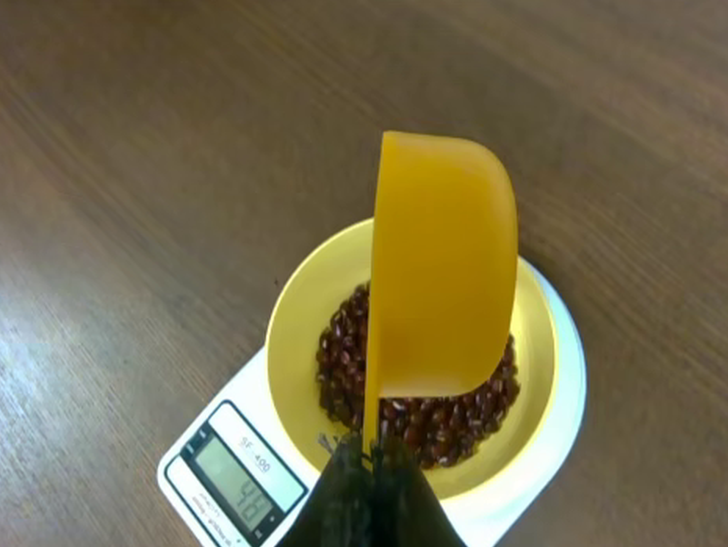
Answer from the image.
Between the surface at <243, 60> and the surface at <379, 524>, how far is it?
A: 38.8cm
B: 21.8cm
A
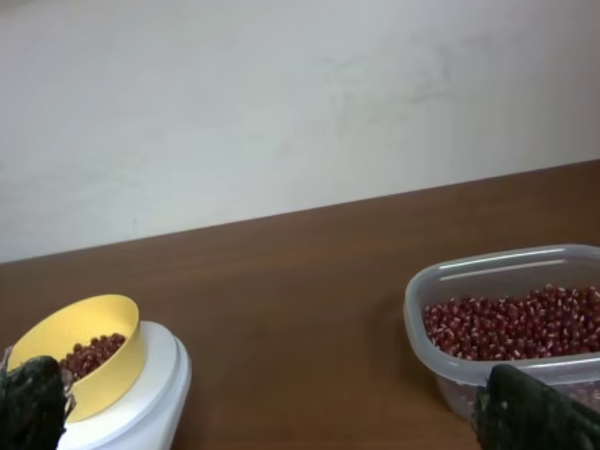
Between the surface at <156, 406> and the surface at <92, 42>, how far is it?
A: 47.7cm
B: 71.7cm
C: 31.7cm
A
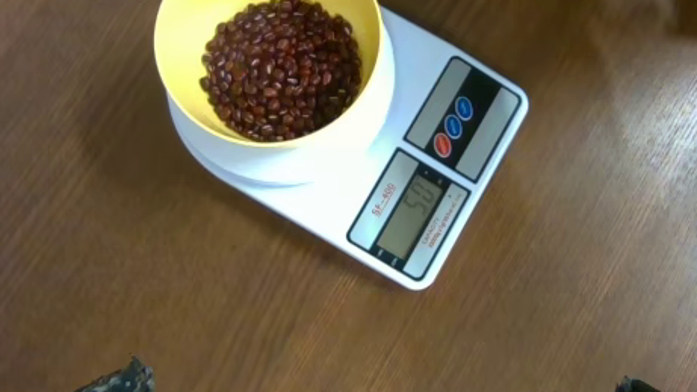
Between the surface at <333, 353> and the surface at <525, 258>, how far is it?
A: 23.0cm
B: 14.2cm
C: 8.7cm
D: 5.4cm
B
